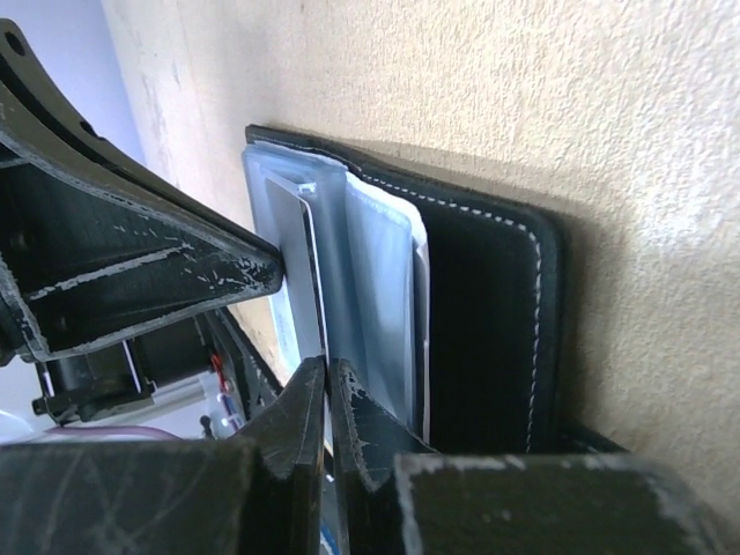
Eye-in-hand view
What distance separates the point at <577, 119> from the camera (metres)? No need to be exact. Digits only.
0.08
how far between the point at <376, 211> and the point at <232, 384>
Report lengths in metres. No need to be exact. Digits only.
0.34
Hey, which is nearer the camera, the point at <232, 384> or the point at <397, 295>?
point at <397, 295>
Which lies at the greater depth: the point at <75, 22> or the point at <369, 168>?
point at <75, 22>
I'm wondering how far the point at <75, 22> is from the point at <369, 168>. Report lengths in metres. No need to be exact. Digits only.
0.61
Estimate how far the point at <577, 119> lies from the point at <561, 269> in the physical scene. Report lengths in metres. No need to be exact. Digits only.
0.02
